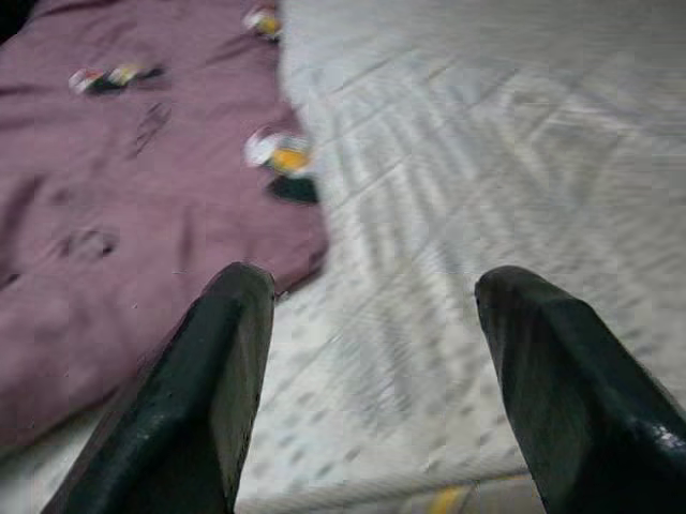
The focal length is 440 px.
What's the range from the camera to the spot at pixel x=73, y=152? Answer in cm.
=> 45.9 cm
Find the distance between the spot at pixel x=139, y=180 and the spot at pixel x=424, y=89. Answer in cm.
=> 41.5 cm
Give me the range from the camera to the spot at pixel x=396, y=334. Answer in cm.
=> 31.3 cm
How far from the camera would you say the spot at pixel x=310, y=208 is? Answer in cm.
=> 40.7 cm
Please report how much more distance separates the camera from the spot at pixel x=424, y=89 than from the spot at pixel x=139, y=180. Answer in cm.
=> 21.1 cm
